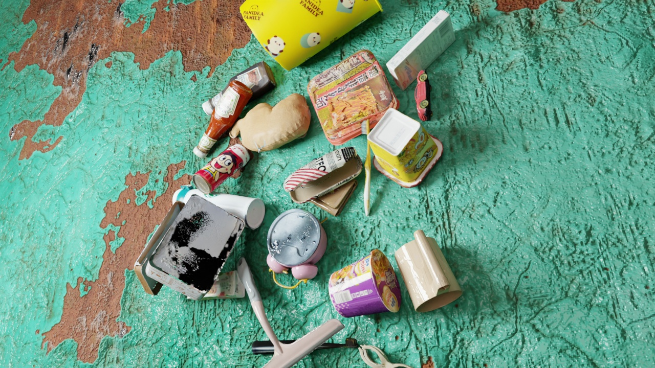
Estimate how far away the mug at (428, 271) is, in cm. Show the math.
Opposite edges: (414, 232), (449, 303)
True size ≈ 13.3 cm
Size in the image = √((449 − 414)² + (303 − 232)²) = 79 px
Focal length ≈ 470 px
Depth = focal length × true size / size in the image = 470 × 13.3 / 79 = 79.1 cm
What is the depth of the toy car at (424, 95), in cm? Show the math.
Opposite edges: (422, 70), (424, 121)
True size ≈ 10.3 cm
Size in the image = √((424 − 422)² + (121 − 70)²) = 51 px
Depth = focal length × true size / size in the image = 470 × 10.3 / 51 = 94.9 cm
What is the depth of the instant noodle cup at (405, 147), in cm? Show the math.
Opposite edges: (373, 127), (429, 170)
True size ≈ 13.3 cm
Size in the image = √((429 − 373)² + (170 − 127)²) = 71 px
Depth = focal length × true size / size in the image = 470 × 13.3 / 71 = 88.0 cm
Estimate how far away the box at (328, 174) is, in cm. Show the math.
Opposite edges: (288, 192), (359, 157)
True size ≈ 16.0 cm
Size in the image = √((359 − 288)² + (192 − 157)²) = 79 px
Depth = focal length × true size / size in the image = 470 × 16.0 / 79 = 95.2 cm
